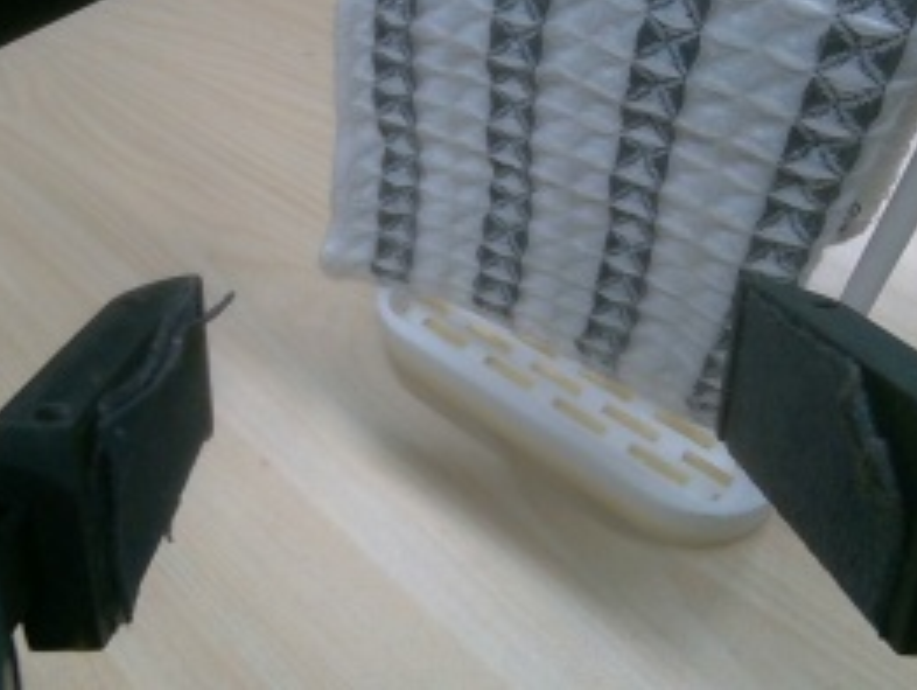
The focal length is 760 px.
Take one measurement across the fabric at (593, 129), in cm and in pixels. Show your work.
Physical span ~ 14.5 cm
Endpoints: (336, 117), (906, 144)
Apparent span = sqrt((906 - 336)**2 + (144 - 117)**2) = 571 px
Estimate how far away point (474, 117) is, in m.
0.204
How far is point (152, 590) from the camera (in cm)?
26.0
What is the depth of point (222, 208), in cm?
38.9
